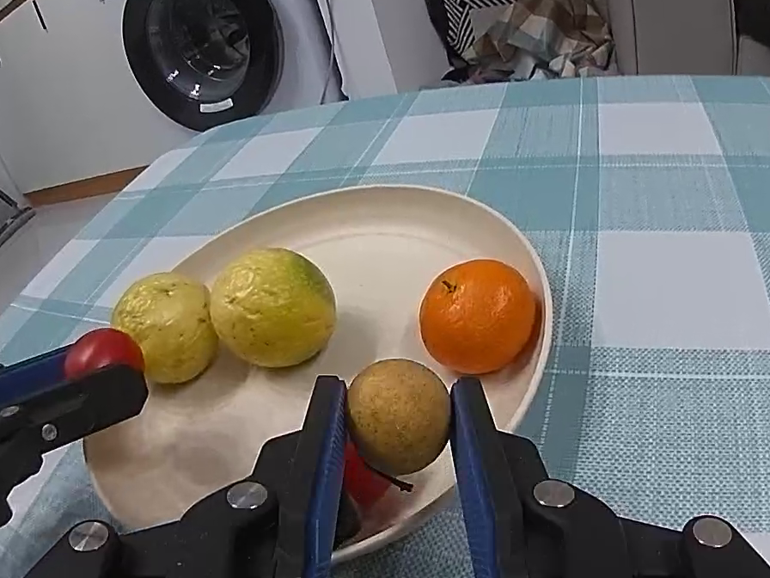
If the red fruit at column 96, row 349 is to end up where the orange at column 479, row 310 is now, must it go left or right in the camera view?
right
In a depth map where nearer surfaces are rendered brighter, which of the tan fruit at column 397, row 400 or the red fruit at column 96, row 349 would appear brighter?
the tan fruit
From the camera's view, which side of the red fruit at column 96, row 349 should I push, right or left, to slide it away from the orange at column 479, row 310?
right
